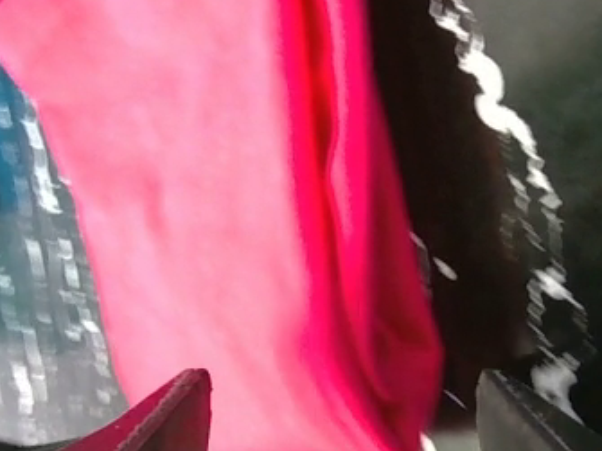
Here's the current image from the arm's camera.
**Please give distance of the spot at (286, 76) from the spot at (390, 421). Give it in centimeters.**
Roughly 7.8 centimeters.

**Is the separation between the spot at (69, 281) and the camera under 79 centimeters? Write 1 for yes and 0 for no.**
1

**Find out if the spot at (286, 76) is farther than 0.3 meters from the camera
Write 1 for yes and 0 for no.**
0

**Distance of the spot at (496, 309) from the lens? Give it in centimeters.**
It's 14.4 centimeters away.

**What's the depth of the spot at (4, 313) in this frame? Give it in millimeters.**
The depth is 559 millimeters.

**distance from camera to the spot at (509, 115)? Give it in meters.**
0.139 meters.

